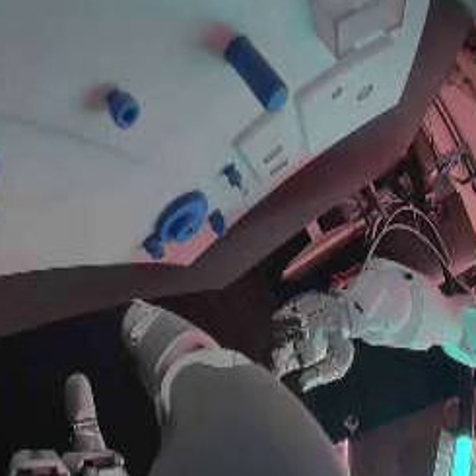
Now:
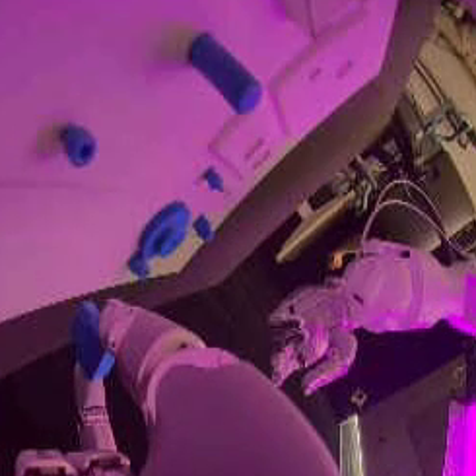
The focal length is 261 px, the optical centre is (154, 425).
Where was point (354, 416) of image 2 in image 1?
[345, 441]
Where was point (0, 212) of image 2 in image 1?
[41, 156]
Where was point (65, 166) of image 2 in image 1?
[106, 125]
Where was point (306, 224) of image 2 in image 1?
[314, 245]
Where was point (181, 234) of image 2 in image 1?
[197, 224]
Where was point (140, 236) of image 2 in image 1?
[159, 217]
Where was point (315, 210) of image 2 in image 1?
[324, 232]
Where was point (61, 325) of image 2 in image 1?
[72, 292]
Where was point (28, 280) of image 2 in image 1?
[51, 234]
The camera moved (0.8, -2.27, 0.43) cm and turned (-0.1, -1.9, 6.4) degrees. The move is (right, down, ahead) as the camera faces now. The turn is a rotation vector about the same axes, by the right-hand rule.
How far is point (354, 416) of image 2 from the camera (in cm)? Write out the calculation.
Same point in image 1: (345, 441)
Lens distortion: too large to triangulate
Estimated depth ≈ 216.9 cm
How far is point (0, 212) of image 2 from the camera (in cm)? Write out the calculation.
Same point in image 1: (41, 156)
Lens distortion: too large to triangulate
Estimated depth ≈ 10.3 cm
